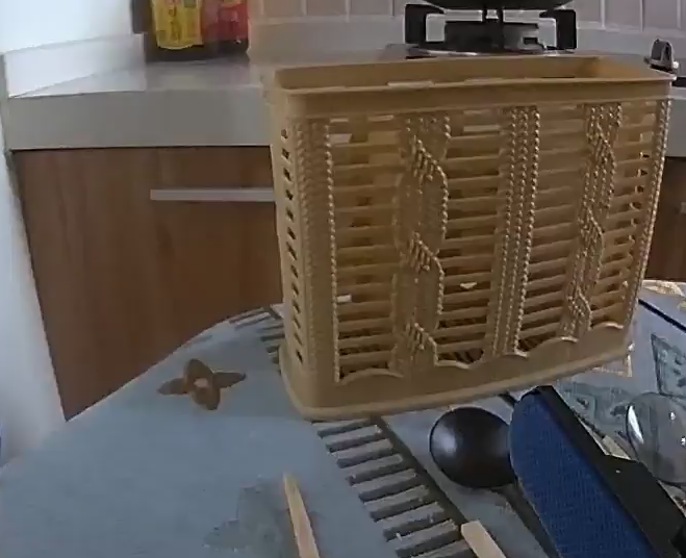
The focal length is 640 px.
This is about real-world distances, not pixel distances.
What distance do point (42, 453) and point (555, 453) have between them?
23.1 centimetres

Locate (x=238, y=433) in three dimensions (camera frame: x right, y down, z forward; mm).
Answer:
(-44, 68, 272)

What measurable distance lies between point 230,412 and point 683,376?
228mm

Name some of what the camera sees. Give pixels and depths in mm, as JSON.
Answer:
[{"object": "tan slatted plastic basket", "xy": [471, 241], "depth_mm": 256}]

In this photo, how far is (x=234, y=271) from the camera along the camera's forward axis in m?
0.574

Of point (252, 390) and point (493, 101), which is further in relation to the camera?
point (252, 390)

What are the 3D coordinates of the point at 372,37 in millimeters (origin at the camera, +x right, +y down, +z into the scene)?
(54, -392, 999)

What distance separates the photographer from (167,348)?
0.619 meters

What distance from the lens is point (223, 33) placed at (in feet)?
2.798

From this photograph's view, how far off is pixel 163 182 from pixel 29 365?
0.249 meters

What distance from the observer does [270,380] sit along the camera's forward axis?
308 mm

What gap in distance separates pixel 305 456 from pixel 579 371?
0.469 ft

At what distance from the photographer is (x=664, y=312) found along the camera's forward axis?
35.1cm

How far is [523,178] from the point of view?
0.249 m

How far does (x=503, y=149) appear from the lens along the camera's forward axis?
0.793 feet

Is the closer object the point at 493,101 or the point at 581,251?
the point at 493,101

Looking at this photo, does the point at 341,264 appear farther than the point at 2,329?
No

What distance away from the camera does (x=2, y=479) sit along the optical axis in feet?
0.765
